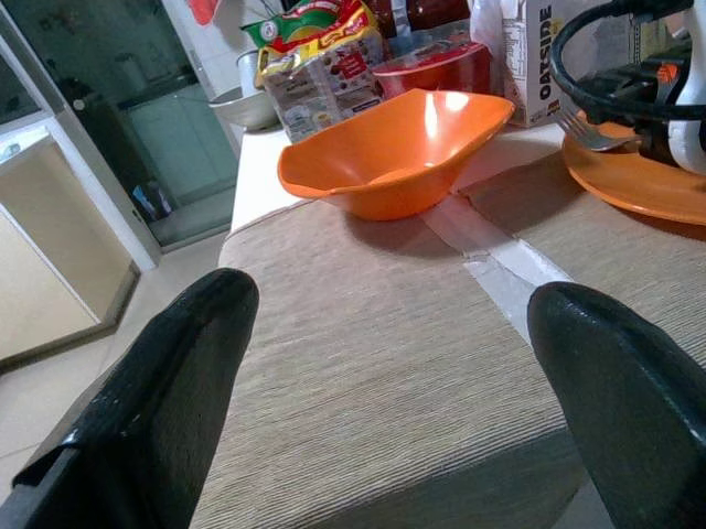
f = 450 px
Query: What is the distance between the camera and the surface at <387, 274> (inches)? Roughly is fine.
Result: About 12 inches.
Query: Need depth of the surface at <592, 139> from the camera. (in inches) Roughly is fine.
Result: Its depth is about 14 inches.
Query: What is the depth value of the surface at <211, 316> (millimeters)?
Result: It's roughly 79 millimeters from the lens.
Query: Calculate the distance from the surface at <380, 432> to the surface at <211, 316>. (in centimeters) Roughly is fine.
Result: ~15 centimeters
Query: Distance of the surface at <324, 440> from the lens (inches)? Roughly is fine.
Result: Depth: 8 inches.
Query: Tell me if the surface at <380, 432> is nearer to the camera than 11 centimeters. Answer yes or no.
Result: No.
